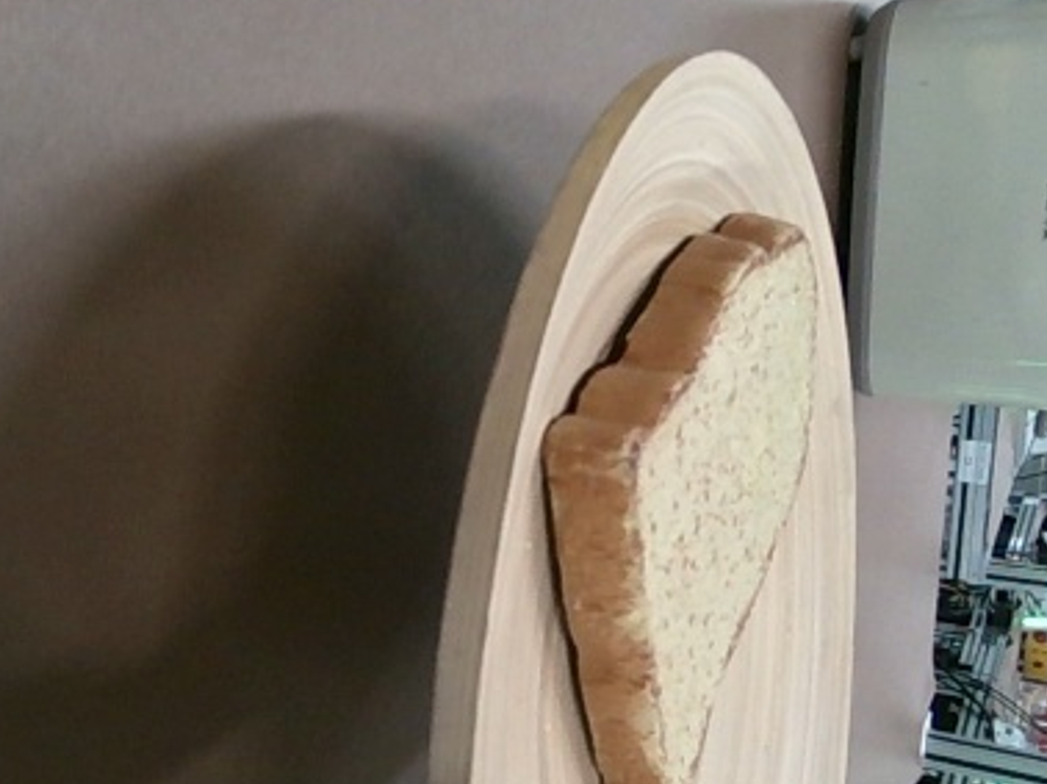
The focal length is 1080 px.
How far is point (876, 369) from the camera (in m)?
0.702
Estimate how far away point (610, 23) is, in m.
0.357
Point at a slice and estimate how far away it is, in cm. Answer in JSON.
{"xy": [696, 505], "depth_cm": 23.6}
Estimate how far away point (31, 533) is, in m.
0.183
